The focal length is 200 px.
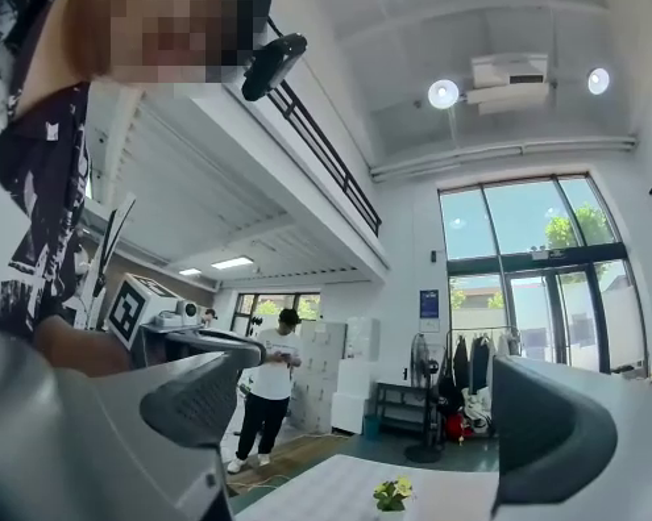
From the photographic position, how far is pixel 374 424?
2169 mm

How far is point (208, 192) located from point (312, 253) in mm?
1862

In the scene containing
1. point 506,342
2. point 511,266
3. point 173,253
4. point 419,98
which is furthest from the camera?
point 173,253

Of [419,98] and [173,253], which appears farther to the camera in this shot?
[173,253]

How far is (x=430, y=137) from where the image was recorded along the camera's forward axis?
3944 millimetres

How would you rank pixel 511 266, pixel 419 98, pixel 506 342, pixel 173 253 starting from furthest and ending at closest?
pixel 173 253
pixel 419 98
pixel 511 266
pixel 506 342

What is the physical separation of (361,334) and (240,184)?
2.724 meters

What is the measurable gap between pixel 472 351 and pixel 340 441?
2.196 m

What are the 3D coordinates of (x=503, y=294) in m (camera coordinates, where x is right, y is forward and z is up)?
(2.910, 2.491, -0.560)

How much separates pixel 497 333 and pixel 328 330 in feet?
8.778

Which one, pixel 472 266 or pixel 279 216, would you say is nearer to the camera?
pixel 279 216

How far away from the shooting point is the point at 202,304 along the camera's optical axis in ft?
21.261

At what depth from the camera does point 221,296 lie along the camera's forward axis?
6.772m

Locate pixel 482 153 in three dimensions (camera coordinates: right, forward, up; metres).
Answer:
(3.064, 2.980, 2.218)

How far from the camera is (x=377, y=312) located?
3385 millimetres

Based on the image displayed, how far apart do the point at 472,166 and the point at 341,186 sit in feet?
9.627

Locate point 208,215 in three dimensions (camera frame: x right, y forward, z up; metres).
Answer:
(-1.765, 2.823, 0.672)

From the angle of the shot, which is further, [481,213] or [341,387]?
[481,213]

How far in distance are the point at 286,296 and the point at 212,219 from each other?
9.559 ft

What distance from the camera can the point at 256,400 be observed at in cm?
175.4

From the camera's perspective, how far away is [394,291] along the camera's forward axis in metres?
3.363

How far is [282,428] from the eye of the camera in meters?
2.754

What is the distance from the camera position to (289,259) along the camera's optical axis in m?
3.992
